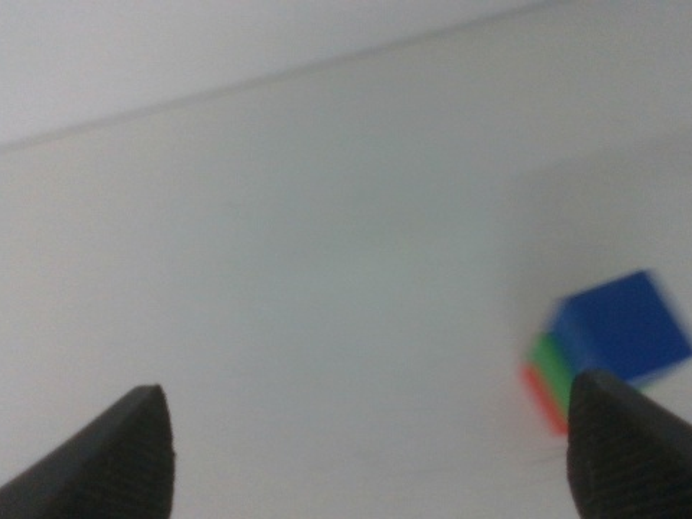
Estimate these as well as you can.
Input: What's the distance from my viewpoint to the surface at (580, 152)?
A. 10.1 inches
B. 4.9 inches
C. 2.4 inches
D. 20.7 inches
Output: D
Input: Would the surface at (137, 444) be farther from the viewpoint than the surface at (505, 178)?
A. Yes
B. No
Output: B
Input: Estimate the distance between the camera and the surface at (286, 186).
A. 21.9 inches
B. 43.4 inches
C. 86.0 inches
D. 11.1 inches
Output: A
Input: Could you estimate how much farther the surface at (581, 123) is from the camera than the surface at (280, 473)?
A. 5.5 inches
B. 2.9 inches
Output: B
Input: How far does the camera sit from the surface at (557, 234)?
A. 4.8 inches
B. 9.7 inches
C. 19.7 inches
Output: C
